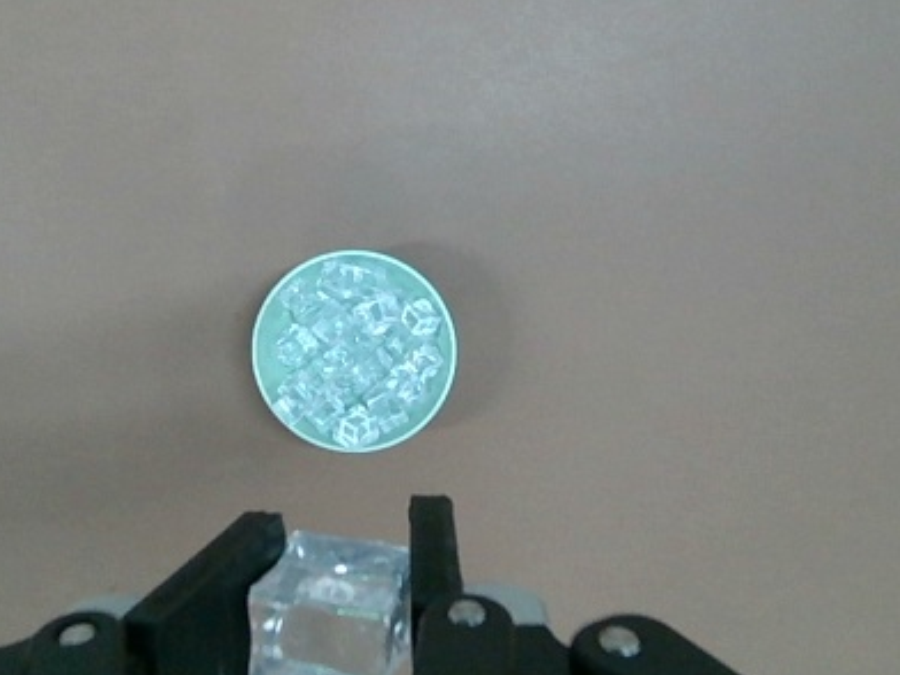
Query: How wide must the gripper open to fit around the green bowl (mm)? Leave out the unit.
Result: 135
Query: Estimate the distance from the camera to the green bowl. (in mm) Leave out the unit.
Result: 598
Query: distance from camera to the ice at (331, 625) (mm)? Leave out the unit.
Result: 132
